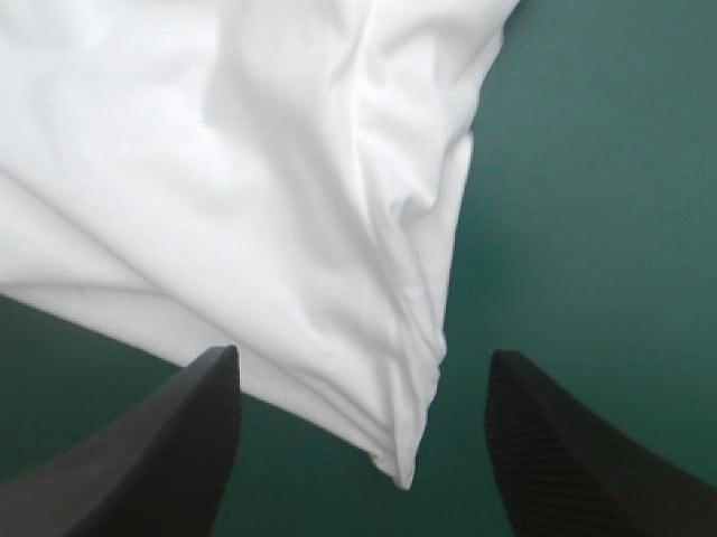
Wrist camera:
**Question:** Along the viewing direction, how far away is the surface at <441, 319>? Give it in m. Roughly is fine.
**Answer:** Roughly 0.25 m.

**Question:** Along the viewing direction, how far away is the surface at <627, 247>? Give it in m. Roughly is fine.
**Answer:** Roughly 0.24 m.

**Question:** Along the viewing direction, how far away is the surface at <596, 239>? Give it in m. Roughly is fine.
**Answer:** Roughly 0.24 m.

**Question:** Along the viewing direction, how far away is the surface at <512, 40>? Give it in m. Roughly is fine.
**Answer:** Roughly 0.23 m.

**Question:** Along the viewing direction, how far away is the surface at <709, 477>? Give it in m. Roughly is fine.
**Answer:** Roughly 0.25 m.

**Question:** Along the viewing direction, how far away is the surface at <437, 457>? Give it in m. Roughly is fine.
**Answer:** Roughly 0.26 m.

